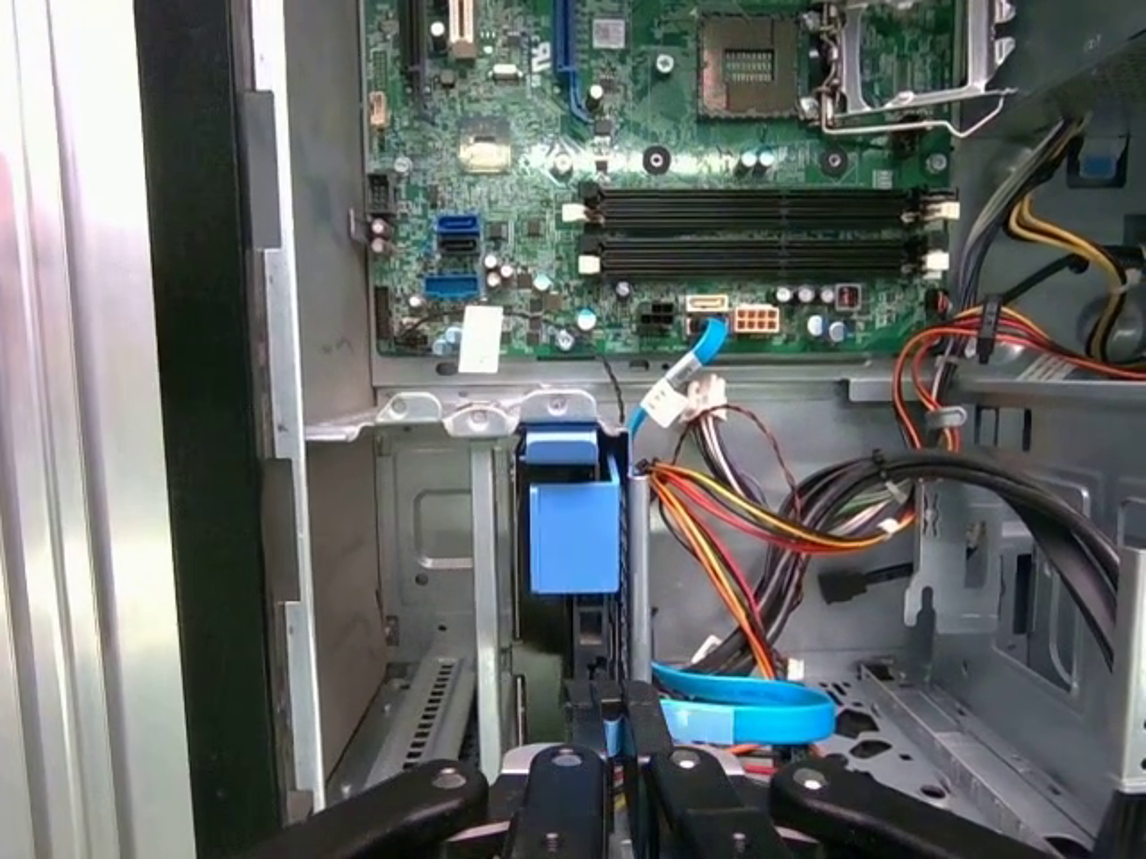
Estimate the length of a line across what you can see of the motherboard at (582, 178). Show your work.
Real span ≈ 24.3 cm
Edges: (366, 178), (948, 178)
Apparent span = 948 − 366 = 582 px
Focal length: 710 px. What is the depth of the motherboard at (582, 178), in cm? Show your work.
Depth = focal length × real span ÷ apparent span = 710 × 24.3 ÷ 582 = 29.6 cm
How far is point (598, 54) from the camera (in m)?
0.29
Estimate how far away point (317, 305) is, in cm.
24.1
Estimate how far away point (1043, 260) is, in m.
0.31
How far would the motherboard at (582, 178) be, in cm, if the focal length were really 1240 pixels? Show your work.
Depth = focal length × real span ÷ apparent span = 1240 × 24.3 ÷ 582 = 51.8 cm
